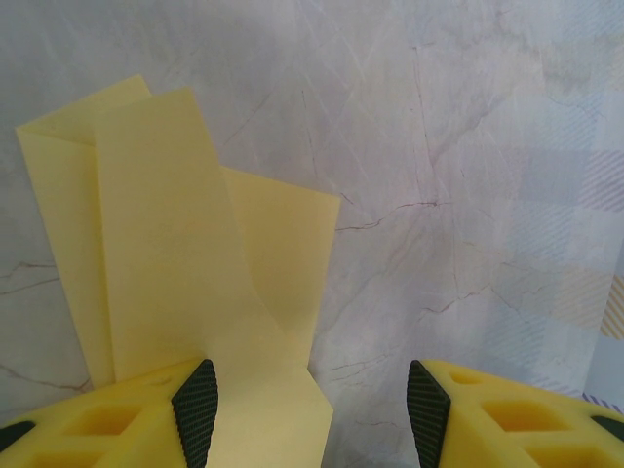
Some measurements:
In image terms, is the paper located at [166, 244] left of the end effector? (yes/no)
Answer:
yes
